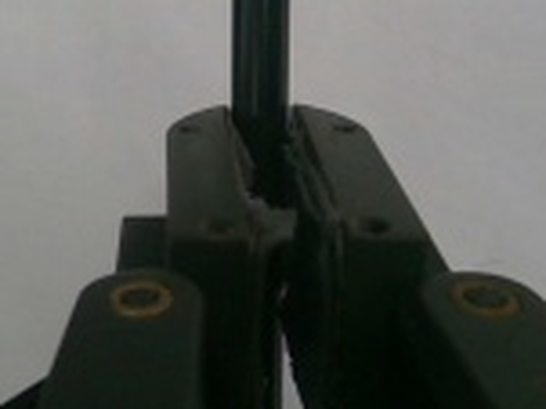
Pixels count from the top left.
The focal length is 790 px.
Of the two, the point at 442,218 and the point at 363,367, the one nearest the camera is the point at 363,367.
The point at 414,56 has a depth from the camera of 20.4 cm.
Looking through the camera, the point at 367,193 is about 8.6 cm away.
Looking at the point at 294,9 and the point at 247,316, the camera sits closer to the point at 247,316.
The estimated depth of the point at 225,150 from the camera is 9.6 cm.
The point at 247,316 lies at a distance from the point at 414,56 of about 13.8 cm.
